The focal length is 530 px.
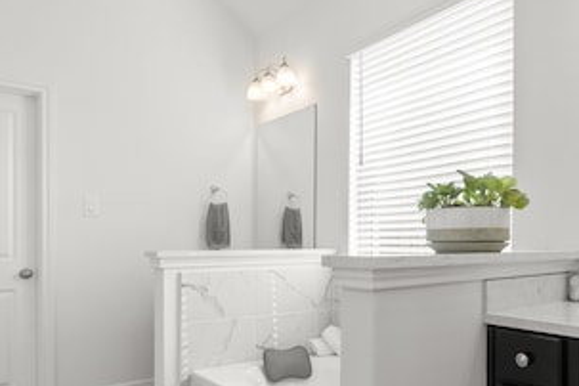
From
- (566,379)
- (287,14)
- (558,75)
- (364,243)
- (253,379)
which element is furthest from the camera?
(287,14)

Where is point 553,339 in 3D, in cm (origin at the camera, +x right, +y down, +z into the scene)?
(70, 39, 128)

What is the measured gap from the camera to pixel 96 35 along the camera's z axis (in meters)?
3.69

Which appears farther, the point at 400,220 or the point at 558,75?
the point at 400,220

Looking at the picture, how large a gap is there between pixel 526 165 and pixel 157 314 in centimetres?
185

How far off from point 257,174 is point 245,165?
0.11m

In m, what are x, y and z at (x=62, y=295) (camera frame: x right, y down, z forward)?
(-1.30, 0.63, 3.45)

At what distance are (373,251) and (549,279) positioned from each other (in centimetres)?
139

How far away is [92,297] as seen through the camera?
354 cm

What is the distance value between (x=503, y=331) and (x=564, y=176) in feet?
2.65

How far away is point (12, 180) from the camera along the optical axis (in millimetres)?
3471

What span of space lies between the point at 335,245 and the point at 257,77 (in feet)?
4.64

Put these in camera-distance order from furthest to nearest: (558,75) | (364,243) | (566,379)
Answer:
(364,243) > (558,75) > (566,379)

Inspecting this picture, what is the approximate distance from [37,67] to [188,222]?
1.23 m

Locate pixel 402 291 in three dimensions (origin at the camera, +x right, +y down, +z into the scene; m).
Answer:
(0.29, 0.26, 1.33)

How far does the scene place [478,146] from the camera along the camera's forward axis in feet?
7.78

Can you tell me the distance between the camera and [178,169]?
3.86 m

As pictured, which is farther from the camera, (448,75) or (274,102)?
(274,102)

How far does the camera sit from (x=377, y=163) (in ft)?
9.89

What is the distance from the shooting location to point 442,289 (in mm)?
1401

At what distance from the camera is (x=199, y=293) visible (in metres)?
2.71

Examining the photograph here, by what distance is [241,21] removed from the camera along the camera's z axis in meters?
4.17

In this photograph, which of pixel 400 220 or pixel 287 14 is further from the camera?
pixel 287 14
